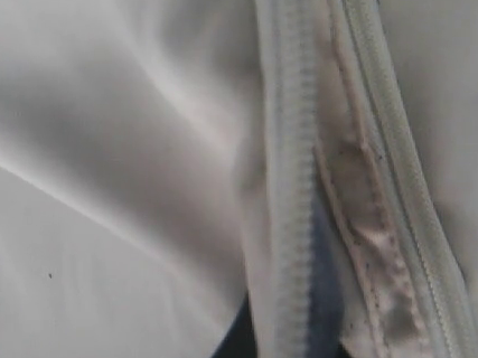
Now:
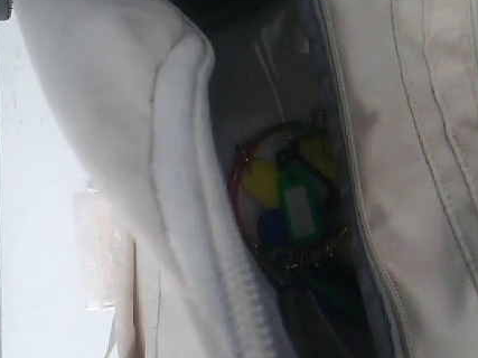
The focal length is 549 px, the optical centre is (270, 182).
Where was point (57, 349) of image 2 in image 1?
out of view
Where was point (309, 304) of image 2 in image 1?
on the gripper
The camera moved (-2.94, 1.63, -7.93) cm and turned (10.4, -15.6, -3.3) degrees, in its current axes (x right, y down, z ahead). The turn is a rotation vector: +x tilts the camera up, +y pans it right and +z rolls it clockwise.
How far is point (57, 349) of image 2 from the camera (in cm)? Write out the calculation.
Same point in image 1: out of view, so can't triangulate
Depth ≈ 55.3 cm
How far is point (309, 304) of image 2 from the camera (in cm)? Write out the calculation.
Same point in image 1: it moves with the camera, so can't triangulate
Depth ≈ 10.5 cm
